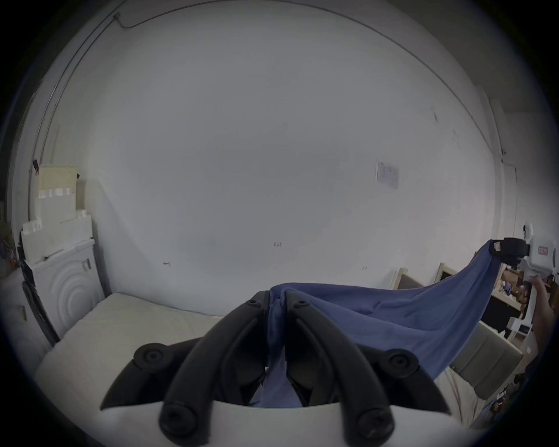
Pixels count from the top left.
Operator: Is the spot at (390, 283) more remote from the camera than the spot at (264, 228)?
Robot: yes
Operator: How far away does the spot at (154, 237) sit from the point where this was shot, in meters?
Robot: I'd say 0.758 m.
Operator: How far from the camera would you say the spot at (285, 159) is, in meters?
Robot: It's roughly 0.796 m from the lens.
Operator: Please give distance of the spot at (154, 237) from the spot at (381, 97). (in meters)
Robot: 1.740 m
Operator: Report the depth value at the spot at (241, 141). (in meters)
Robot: I'd estimate 0.750 m.
